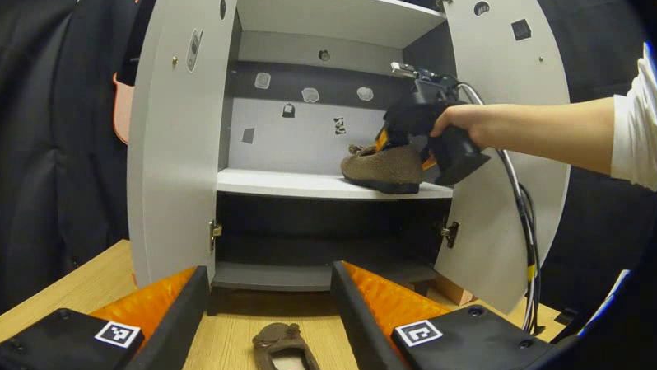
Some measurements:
quick check: the surface at (347,92) or the shoe cabinet at (337,12) closer to cam?
the shoe cabinet at (337,12)
Compute the depth of the surface at (247,153) in camera coordinates. [cm]
~70.7 centimetres
Say the depth of the surface at (447,9). [cm]
~43.0 centimetres
If I'm looking through this camera, how far away is the surface at (351,5) (cm)?
~48.9 centimetres
From where this photo was taken, how far away is the surface at (458,74) (cm)?
~45.1 centimetres
Could you estimate how far the surface at (482,82) is from the camera (cm)?
~38.4 centimetres
Depth of the surface at (472,67) from the viewer (cm)?
~40.4 centimetres
